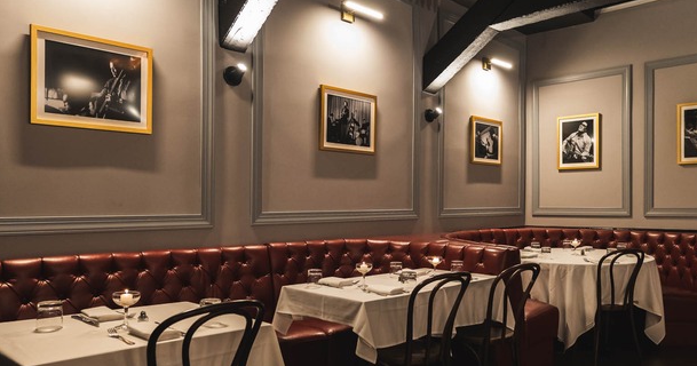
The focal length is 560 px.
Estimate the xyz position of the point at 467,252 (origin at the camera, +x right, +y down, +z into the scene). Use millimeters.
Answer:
(924, 537, 4276)

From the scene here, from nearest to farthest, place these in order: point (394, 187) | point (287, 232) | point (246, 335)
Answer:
point (246, 335), point (287, 232), point (394, 187)

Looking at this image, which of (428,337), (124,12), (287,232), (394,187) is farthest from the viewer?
(394,187)

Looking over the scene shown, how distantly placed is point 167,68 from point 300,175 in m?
1.34

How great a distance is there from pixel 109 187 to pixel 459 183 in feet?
12.3

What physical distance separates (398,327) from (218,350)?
1.16 meters

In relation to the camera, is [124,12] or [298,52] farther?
[298,52]

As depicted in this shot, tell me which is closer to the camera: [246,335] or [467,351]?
[246,335]

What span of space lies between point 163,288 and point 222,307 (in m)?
1.86

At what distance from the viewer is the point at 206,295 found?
3852 mm

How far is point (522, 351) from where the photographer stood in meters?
3.95

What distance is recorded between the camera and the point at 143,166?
3.82m

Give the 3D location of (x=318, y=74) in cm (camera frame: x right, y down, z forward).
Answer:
(-25, -93, 485)

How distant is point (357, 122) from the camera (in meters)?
5.13

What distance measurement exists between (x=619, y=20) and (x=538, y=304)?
387 centimetres

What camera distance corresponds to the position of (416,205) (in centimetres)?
565

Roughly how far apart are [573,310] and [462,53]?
264 cm

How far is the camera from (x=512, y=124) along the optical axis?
693cm

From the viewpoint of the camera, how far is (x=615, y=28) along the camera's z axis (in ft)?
20.8

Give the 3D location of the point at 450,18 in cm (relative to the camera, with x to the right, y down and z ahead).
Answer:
(112, -179, 611)

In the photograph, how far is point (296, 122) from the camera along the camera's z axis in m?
4.68

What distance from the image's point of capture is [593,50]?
21.4 ft

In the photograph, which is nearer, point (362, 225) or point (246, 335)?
point (246, 335)
